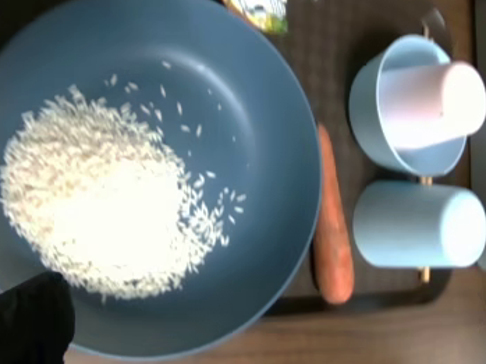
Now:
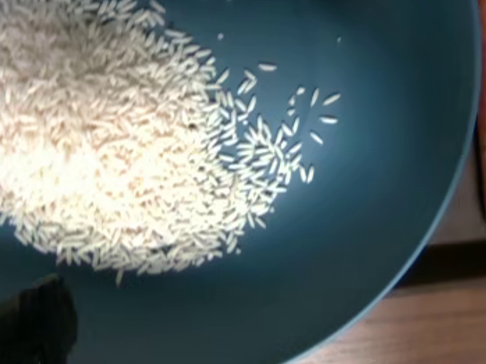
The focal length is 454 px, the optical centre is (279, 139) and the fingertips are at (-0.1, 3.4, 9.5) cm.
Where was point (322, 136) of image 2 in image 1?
[234, 218]
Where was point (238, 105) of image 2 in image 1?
[193, 192]
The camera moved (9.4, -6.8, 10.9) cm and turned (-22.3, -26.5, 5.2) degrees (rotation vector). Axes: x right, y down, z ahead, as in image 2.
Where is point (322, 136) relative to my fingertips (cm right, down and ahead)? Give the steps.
In image 1: (234, 218)
Lens distortion: small
Corrected for the turn = (234, 218) rotated by (22.3, 26.5, -5.2) degrees = (455, 29)
Parallax in x = 455 − 322 = 133 px
Pixels from centre = 455 − 279 = 176 px
Depth = (focal length × move right − pixels from centre × move ahead) ÷ parallax = (454 × 9.4 − 176 × 10.9) ÷ 133 = (4267.6 − 1918.4) ÷ 133 = 2349.2 ÷ 133 = 17.7 cm
Right of the camera = (x − centre x) × depth ÷ focal length = (322 − 279) × 17.7 ÷ 454 = 1.7 cm
Down from the camera = (y − centre y) × depth ÷ focal length = (136 − 139) × 17.7 ÷ 454 = -0.1 cm
From the fingertips = (right, down, depth) − fingertips = (1.7, -0.1, 17.7) − (-0.1, 3.4, 9.5) = (1.8, -3.5, 8.2) cm
Between the fingers? no
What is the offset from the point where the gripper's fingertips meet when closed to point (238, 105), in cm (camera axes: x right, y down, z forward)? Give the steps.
In image 1: (193, 192)
Lens distortion: small
Corrected for the turn = (193, 192) rotated by (22.3, 26.5, -5.2) degrees = (407, 6)
Parallax in x = 407 − 238 = 169 px
Pixels from centre = 407 − 279 = 128 px
Depth = (focal length × move right − pixels from centre × move ahead) ÷ parallax = (454 × 9.4 − 128 × 10.9) ÷ 169 = (4267.6 − 1395.2) ÷ 169 = 2872.4 ÷ 169 = 17.0 cm
Right of the camera = (x − centre x) × depth ÷ focal length = (238 − 279) × 17.0 ÷ 454 = -1.5 cm
Down from the camera = (y − centre y) × depth ÷ focal length = (105 − 139) × 17.0 ÷ 454 = -1.3 cm
From the fingertips = (right, down, depth) − fingertips = (-1.5, -1.3, 17.0) − (-0.1, 3.4, 9.5) = (-1.4, -4.7, 7.5) cm
Between the fingers? no
